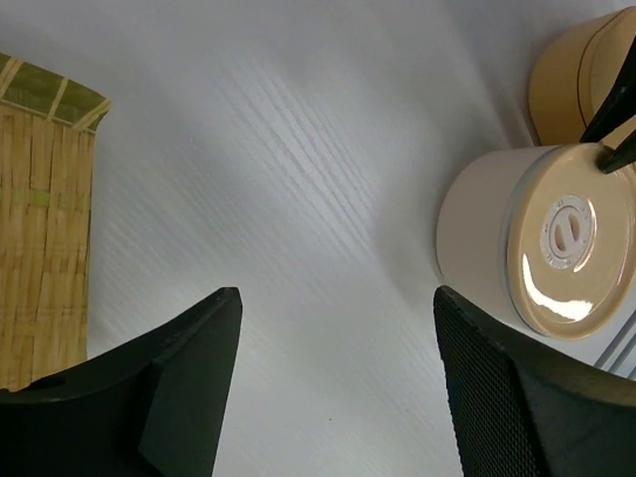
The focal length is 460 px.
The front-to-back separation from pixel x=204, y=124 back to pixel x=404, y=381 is 7.6 cm.
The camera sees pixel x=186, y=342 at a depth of 10.1 cm.
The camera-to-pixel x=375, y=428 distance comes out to 29.7 cm.
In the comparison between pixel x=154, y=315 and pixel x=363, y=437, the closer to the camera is pixel x=154, y=315.
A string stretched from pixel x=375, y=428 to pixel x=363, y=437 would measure 1.0 cm.
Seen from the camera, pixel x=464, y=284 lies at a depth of 28.3 cm.
